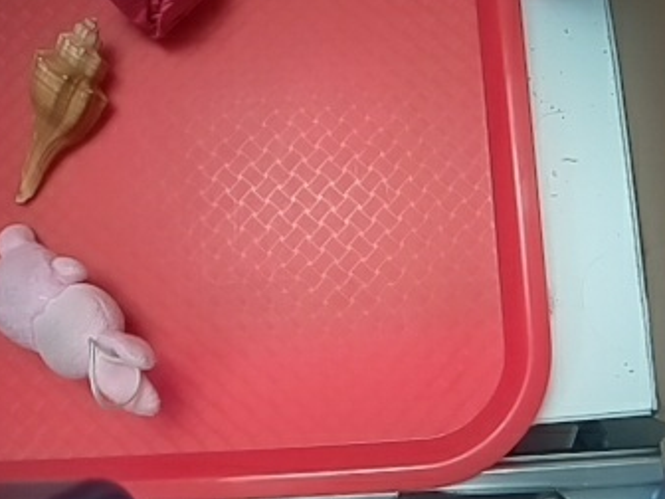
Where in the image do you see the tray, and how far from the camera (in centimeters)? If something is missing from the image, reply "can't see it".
(521, 199), 30.3 centimeters
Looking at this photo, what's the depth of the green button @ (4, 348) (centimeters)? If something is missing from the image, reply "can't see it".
can't see it
